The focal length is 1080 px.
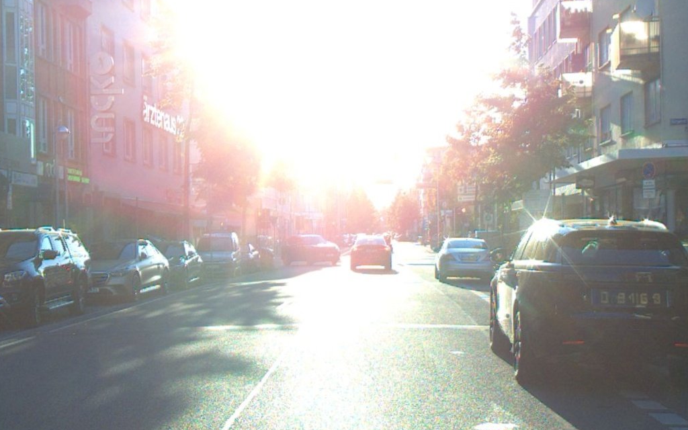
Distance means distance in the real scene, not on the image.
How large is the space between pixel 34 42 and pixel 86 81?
6644mm

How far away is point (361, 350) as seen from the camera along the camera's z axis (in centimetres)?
1394

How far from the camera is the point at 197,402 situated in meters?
9.98

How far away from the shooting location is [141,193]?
46852 millimetres

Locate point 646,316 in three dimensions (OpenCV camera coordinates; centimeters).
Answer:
(287, 91, 1035)

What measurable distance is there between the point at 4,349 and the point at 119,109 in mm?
28704

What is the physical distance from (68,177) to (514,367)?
20.2 metres

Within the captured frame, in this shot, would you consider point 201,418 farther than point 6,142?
No

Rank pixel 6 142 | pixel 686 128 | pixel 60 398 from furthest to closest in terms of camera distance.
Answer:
pixel 686 128, pixel 6 142, pixel 60 398

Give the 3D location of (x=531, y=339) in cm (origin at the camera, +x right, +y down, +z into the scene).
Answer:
(192, 122, 1111)

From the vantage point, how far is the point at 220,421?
869 cm

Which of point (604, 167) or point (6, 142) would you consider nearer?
point (6, 142)

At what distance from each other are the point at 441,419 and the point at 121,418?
2742 mm

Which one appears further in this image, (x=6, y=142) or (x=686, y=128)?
(x=686, y=128)

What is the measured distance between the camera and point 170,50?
125 ft

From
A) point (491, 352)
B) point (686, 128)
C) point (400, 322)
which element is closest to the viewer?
point (491, 352)

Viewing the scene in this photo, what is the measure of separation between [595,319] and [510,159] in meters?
26.3

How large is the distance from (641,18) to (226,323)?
892 inches

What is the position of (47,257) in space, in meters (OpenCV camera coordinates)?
(-5.70, 0.78, 20.76)

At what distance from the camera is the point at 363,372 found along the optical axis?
11.8 meters

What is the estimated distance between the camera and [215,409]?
31.2 ft

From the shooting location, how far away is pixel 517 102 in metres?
38.6

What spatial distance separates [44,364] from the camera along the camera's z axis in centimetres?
1351
